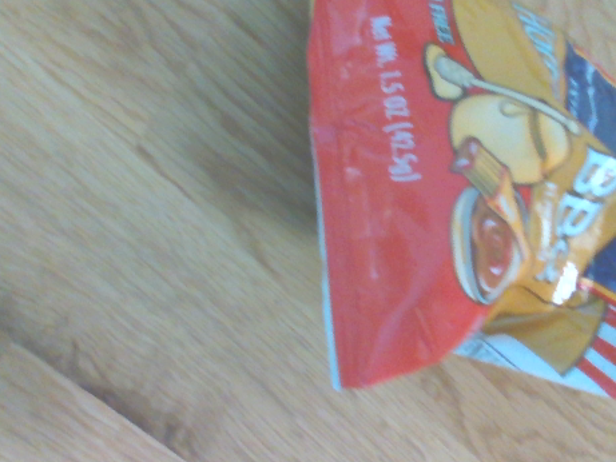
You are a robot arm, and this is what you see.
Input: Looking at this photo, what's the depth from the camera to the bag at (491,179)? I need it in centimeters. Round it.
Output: about 18 cm
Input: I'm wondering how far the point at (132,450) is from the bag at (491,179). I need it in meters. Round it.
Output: about 0.10 m
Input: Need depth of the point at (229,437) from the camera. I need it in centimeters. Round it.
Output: about 19 cm
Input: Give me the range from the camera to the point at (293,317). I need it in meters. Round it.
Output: about 0.21 m
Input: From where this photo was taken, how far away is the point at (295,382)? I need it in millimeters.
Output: about 207 mm
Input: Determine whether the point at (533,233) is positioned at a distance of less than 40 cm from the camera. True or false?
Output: true
